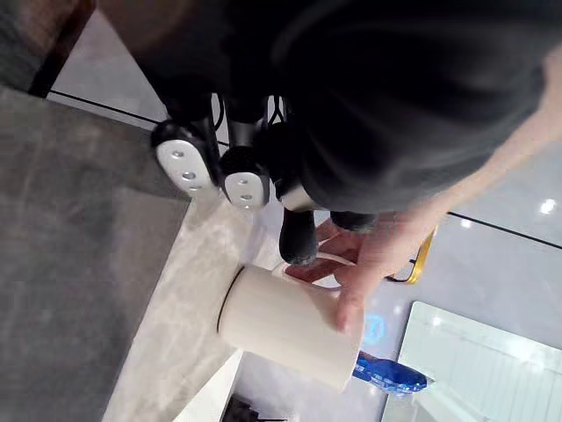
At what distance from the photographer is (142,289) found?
0.108m

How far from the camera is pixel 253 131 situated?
11.3cm

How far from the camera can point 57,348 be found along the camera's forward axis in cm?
8.7

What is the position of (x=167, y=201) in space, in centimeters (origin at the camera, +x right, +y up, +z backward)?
(-5.1, 0.8, -11.1)

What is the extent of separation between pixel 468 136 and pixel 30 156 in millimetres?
115

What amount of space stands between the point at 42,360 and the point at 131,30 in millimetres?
103

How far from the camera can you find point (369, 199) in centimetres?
7.0

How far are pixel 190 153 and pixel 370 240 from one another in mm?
156

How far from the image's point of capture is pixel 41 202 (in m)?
0.080

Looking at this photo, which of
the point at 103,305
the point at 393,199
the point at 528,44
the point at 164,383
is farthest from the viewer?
the point at 164,383

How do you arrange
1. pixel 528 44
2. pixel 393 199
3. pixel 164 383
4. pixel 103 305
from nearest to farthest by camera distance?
1. pixel 528 44
2. pixel 393 199
3. pixel 103 305
4. pixel 164 383

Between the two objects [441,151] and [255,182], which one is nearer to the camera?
[441,151]

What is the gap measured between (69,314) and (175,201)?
0.175ft

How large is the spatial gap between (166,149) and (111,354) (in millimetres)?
79

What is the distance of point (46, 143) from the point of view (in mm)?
79

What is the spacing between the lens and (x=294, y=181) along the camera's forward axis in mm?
91

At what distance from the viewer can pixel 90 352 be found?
0.094 metres

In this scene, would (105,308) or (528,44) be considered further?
(105,308)

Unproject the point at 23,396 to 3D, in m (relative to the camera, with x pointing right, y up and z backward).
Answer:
(-0.084, -0.055, -0.080)

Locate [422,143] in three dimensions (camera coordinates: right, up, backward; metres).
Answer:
(0.029, 0.017, -0.057)

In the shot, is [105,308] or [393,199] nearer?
[393,199]

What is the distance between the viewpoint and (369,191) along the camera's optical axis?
0.067 metres
